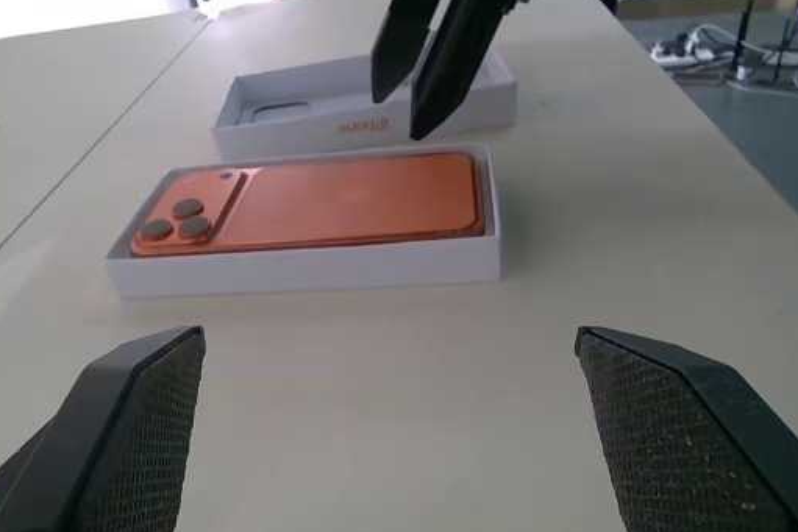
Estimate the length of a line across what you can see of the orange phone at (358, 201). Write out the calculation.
Physical span ≈ 16.0 cm
Endpoints: (148, 215), (479, 194)
Span in the image = √((479 - 148)² + (215 - 194)²) = 332 px
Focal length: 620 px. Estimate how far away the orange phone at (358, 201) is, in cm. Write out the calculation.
Distance = focal length · physical span / span in the image = 620 · 16.0 / 332 = 29.9 cm
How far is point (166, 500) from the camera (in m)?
0.081
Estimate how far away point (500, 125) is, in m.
0.369
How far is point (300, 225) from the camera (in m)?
0.279
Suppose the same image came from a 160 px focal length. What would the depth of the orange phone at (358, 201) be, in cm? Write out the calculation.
Distance = focal length · physical span / span in the image = 160 · 16.0 / 332 = 7.7 cm
